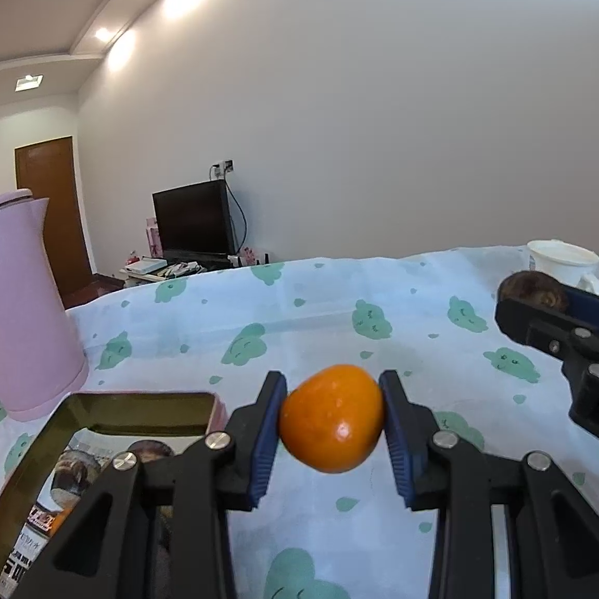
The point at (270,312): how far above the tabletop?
It's 21 mm up.
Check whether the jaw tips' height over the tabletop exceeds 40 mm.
Yes.
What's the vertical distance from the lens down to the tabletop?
It's 176 mm up.
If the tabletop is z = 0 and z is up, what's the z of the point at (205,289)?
It's 50 mm up.
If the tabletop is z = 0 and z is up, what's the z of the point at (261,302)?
It's 31 mm up.
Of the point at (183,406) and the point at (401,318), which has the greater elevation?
The point at (183,406) is higher.
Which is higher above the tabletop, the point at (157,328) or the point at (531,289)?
It's the point at (531,289).
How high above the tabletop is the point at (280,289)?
Its height is 41 mm.
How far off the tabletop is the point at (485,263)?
Its height is 47 mm.
